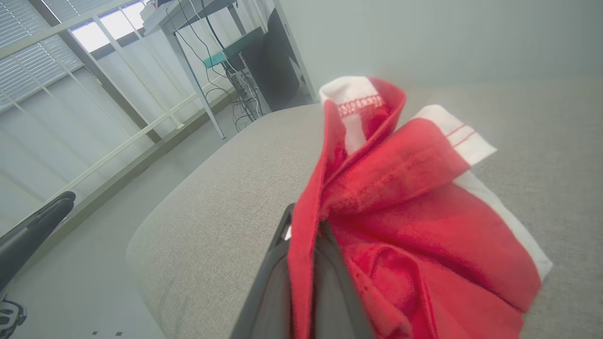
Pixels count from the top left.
<question>Pick the nearer of pixel (301,155) and pixel (83,99).</question>
<answer>Pixel (301,155)</answer>
<question>I want to know how far pixel (157,18) is from the camera.</question>
<answer>121.7 cm</answer>
<question>What's the range from the camera to pixel (552,66)?</question>
<answer>47.2 cm</answer>
<question>Estimate how far pixel (83,99) lies from pixel (552,66) in the physical scene.</question>
<answer>265.6 cm</answer>
<question>How far is pixel (434,13) from me, looking through this camera?</question>
<answer>53.4 cm</answer>
